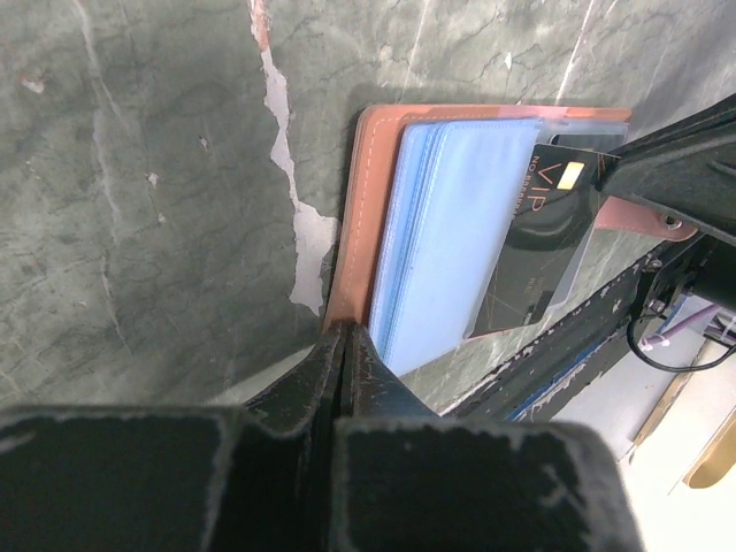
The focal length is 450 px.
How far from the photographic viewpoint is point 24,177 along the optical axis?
8.2 centimetres

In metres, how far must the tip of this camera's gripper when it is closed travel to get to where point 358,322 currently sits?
0.006

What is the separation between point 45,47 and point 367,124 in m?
0.07

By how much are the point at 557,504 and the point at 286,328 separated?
116 millimetres

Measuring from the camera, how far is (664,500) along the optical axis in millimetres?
802

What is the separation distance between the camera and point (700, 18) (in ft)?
0.70

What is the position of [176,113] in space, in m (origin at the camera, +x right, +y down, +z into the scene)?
(-0.039, -0.034, 0.093)

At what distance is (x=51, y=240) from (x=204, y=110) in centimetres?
4.1

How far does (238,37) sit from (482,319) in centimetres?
14.1

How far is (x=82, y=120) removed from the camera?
8.3 cm

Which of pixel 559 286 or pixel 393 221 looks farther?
pixel 559 286

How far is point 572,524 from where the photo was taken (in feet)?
0.10

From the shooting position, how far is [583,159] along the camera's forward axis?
6.75 inches

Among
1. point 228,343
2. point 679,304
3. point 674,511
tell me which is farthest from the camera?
point 674,511

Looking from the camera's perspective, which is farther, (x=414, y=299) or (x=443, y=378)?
(x=443, y=378)

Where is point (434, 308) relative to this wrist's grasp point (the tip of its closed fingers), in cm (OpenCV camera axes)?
(2.3, -0.8, 1.4)

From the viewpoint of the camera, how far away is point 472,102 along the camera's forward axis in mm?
144

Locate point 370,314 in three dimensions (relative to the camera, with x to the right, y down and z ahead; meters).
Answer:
(0.001, 0.012, 0.147)

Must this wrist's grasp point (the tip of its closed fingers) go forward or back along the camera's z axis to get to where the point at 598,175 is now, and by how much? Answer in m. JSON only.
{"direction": "forward", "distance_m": 0.032}

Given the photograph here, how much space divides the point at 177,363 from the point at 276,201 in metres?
0.05

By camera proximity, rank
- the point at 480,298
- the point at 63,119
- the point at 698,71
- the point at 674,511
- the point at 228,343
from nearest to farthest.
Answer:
the point at 63,119 < the point at 228,343 < the point at 480,298 < the point at 698,71 < the point at 674,511

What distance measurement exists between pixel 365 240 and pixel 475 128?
45mm

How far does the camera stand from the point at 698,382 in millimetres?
740

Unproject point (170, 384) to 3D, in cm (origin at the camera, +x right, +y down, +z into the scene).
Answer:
(-5.4, 2.9, 12.3)

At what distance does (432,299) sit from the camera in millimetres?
159

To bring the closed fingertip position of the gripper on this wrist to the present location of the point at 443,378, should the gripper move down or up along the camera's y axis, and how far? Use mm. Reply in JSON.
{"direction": "down", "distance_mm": 30}

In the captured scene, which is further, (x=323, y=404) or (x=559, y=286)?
(x=559, y=286)
